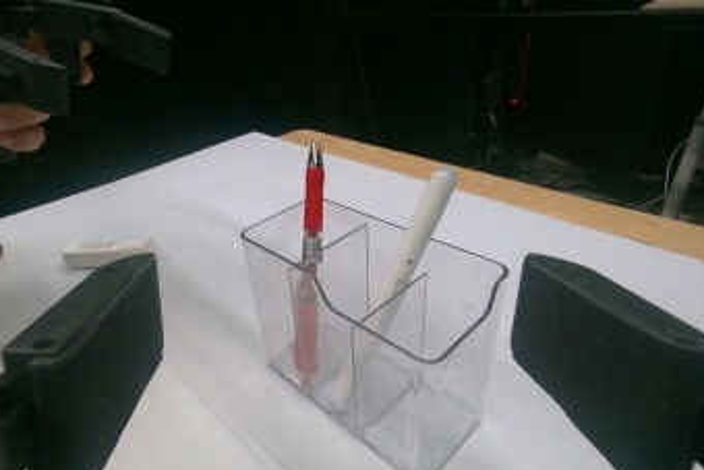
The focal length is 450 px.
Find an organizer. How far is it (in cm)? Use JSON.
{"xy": [394, 377], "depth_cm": 19.6}
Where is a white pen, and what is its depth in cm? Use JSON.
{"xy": [444, 181], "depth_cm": 21.0}
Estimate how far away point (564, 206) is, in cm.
47.8
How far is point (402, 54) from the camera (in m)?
1.60
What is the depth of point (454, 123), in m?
1.62
